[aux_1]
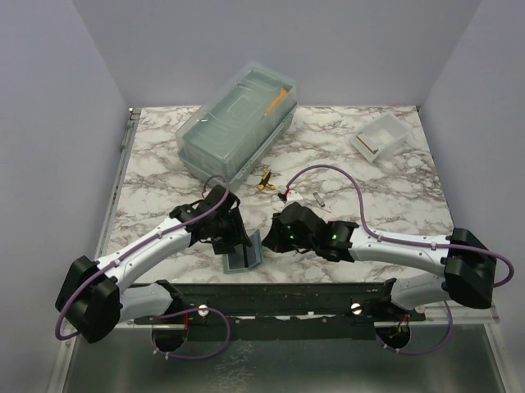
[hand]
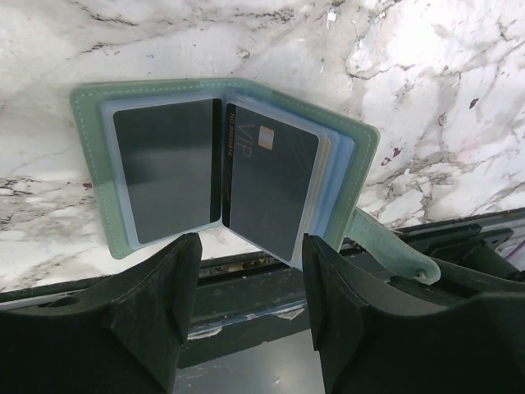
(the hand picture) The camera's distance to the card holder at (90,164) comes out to 15.7 cm.
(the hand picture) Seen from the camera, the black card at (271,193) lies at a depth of 17.5 cm.
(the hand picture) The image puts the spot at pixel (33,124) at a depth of 14.3 cm.
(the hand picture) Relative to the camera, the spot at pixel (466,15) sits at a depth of 20.9 cm.
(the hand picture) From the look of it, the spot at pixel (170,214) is 19.2 cm from the camera.
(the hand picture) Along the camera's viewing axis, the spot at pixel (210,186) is 19.4 cm out.
